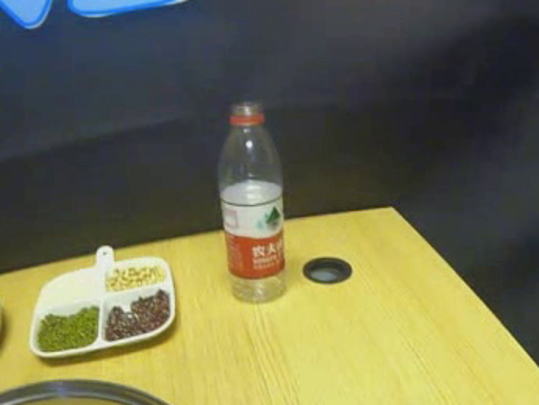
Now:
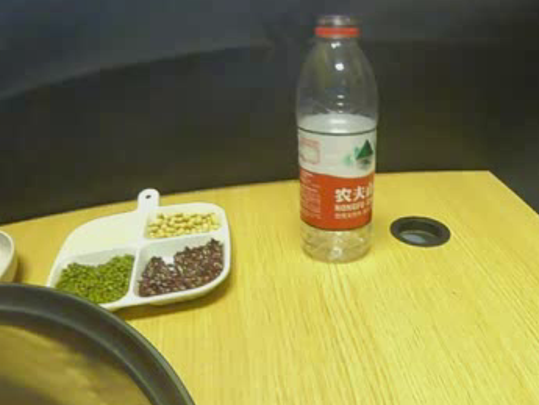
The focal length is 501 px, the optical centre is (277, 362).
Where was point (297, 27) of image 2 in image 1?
[220, 101]
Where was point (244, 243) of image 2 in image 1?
[185, 291]
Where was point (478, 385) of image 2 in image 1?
[366, 392]
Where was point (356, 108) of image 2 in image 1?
[267, 179]
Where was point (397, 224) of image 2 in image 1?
[308, 265]
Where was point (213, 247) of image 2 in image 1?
[160, 297]
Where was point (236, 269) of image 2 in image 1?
[180, 314]
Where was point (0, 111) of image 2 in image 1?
out of view
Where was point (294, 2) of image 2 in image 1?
[218, 76]
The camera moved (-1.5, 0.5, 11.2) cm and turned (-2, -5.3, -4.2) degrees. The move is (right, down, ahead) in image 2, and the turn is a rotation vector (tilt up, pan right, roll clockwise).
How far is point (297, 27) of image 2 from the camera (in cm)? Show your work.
Match in image 1: (220, 101)
Lens distortion: too large to triangulate
Depth ≈ 39.2 cm
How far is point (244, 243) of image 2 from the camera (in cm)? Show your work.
Match in image 1: (185, 291)
Lens distortion: too large to triangulate
Depth ≈ 44.1 cm
